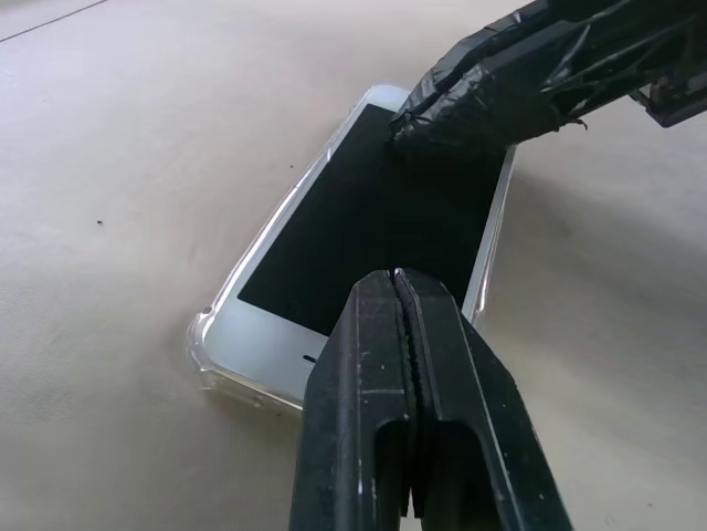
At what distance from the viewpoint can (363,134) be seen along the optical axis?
0.466ft

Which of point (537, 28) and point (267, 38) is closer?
point (537, 28)

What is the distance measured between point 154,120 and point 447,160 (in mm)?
101

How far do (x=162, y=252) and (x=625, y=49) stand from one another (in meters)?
0.127

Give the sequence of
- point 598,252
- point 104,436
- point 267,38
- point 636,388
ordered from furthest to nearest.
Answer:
point 267,38, point 598,252, point 636,388, point 104,436

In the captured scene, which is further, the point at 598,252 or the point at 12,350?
the point at 598,252

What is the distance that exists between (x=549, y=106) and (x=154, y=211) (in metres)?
0.113

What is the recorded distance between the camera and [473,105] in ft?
0.389

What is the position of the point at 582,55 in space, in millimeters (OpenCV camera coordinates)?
(56, -52, 105)

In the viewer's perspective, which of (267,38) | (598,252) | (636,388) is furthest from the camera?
(267,38)

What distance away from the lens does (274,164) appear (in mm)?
144

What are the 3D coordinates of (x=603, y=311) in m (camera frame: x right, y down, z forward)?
(0.074, 0.013, 0.128)

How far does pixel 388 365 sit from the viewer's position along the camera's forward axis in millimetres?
62

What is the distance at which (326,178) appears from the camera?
128mm

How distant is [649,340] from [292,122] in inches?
5.32

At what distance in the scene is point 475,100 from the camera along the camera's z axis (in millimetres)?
117

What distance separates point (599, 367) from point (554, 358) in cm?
1.3

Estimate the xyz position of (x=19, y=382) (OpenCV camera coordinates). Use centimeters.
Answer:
(-7.3, 2.5, 9.3)

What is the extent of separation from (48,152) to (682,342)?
7.85 inches

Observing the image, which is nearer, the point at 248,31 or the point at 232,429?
the point at 232,429

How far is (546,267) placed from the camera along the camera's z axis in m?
0.134

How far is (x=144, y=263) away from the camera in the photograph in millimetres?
114

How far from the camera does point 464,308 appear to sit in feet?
0.358
